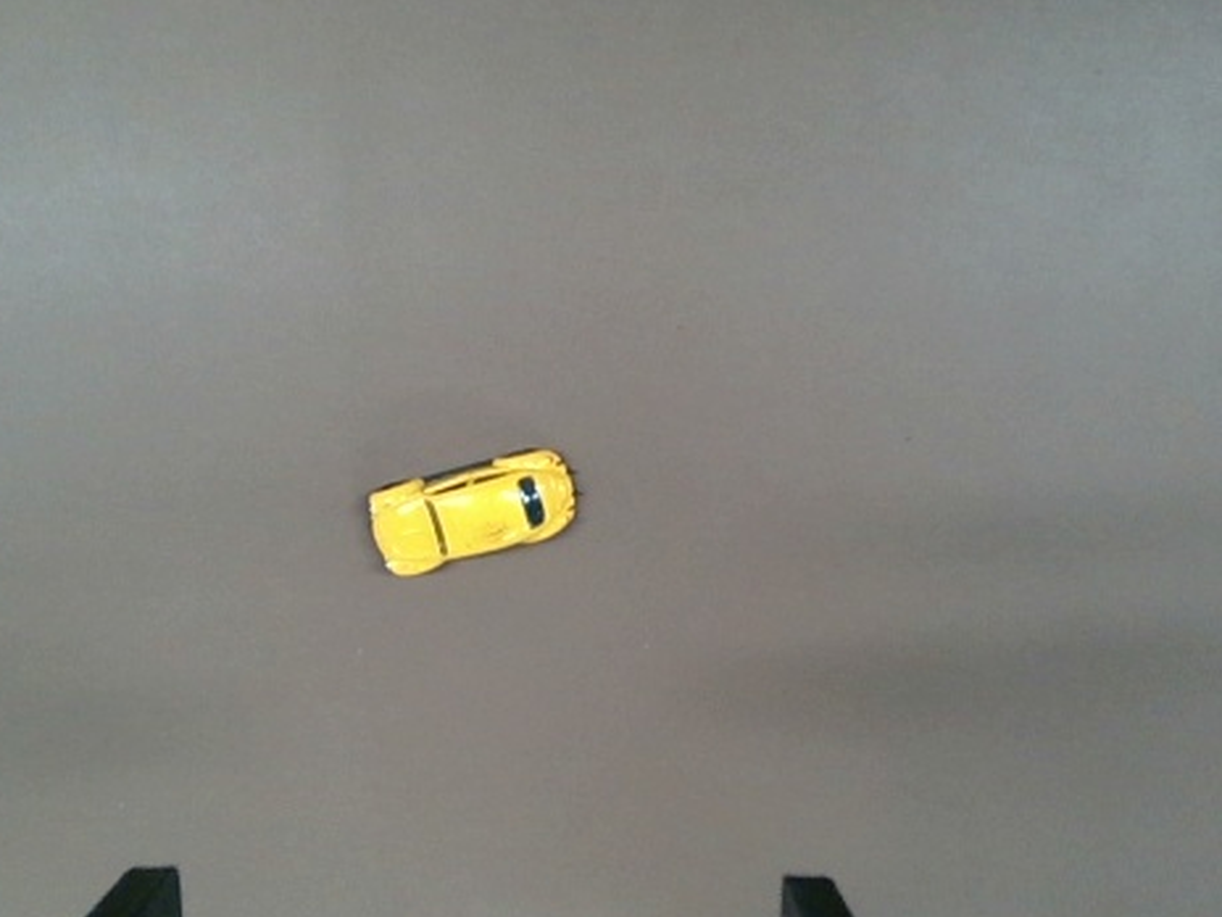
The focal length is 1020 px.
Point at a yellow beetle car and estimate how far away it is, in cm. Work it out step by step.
Position in the image: (506, 501)
Edges: (375, 537), (573, 485)
Span in the image = √((573 − 375)² + (537 − 485)²) = 205 px
Actual span ≈ 10.5 cm
Distance from the camera = focal length × actual span / span in the image = 1020 × 10.5 / 205 = 52.2 cm
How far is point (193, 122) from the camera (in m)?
0.506
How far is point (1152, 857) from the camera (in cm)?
57.6
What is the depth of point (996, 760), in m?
0.566
